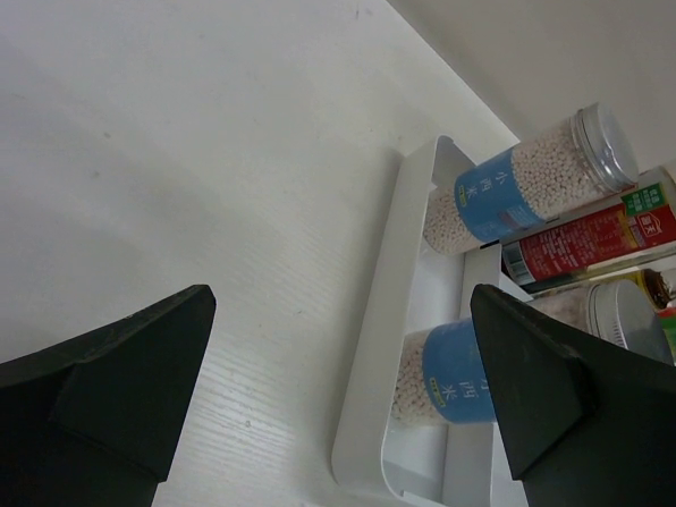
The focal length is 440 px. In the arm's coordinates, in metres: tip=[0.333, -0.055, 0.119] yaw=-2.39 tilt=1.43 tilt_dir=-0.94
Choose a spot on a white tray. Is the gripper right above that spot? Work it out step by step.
White tray: pixel (437, 469)
Where the gripper would land: (208, 357)
Offset right in the picture: about 0.163 m
Offset up in the picture: about -0.047 m
Picture right, in the arm's axes = (cos(yaw), sin(yaw)) = (cos(-2.39), sin(-2.39)) = (-0.731, -0.683)
Picture up, in the arm's axes = (-sin(yaw), cos(yaw)) = (0.683, -0.731)
Move = offset right * picture right + offset up * picture up = 0.163 * (-0.731, -0.683) + (-0.047) * (0.683, -0.731) = (-0.151, -0.077) m
Target = tip + move = (0.333, -0.055) + (-0.151, -0.077) = (0.182, -0.132) m
Length of the move = sqrt((-0.151)^2 + (-0.077)^2) = 0.169 m
Lined up (within 0.02 m)? 0.169 >= 0.02, so no
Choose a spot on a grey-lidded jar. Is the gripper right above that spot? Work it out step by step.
Grey-lidded jar: pixel (579, 162)
Where the gripper would land: (208, 357)
Offset right in the picture: about 0.160 m
Offset up in the picture: about 0.120 m
Picture right, in the arm's axes = (cos(yaw), sin(yaw)) = (cos(-2.39), sin(-2.39)) = (-0.731, -0.683)
Picture up, in the arm's axes = (-sin(yaw), cos(yaw)) = (0.683, -0.731)
Move = offset right * picture right + offset up * picture up = 0.160 * (-0.731, -0.683) + 0.120 * (0.683, -0.731) = (-0.035, -0.197) m
Target = tip + move = (0.333, -0.055) + (-0.035, -0.197) = (0.298, -0.252) m
Length of the move = sqrt((-0.035)^2 + (-0.197)^2) = 0.200 m
Lined up (within 0.02 m)? 0.200 >= 0.02, so no
